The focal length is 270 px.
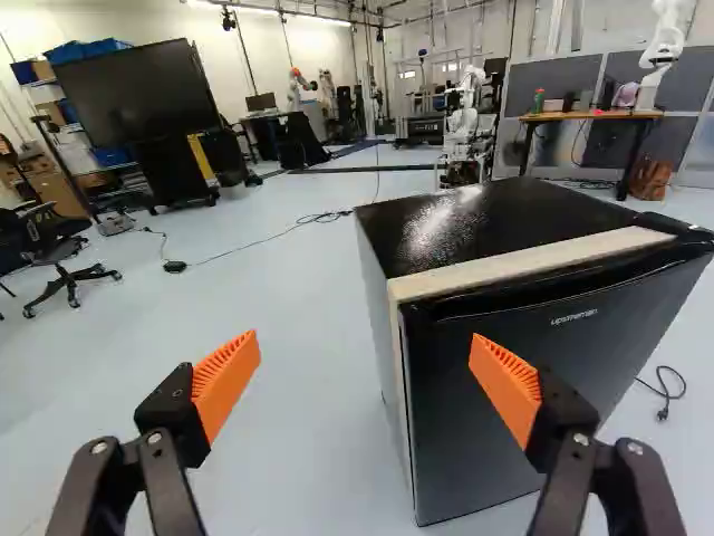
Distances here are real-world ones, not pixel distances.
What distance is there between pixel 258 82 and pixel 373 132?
3247 millimetres

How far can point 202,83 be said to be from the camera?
296.5cm

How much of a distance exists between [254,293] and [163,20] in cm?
645.6

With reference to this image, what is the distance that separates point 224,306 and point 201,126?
2.65 m

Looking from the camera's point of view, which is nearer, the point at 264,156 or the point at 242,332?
the point at 242,332

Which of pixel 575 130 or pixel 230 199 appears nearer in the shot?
pixel 575 130

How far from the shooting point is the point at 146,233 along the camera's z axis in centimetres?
329.2

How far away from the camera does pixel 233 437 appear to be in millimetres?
1025

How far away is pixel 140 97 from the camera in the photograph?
2.97 metres

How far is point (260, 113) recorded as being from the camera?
19.794ft

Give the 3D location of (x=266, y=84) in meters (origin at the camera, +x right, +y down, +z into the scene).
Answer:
(-2.456, -4.673, 6.372)

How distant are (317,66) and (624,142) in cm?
719.9

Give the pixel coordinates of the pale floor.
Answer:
(302, 447)

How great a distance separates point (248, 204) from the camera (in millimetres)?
3795

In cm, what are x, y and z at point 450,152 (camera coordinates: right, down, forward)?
(85.8, -130.9, 277.3)

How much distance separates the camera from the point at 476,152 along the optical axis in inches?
107.82

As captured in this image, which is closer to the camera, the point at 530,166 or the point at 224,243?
the point at 224,243

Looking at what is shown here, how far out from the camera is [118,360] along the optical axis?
1.46m
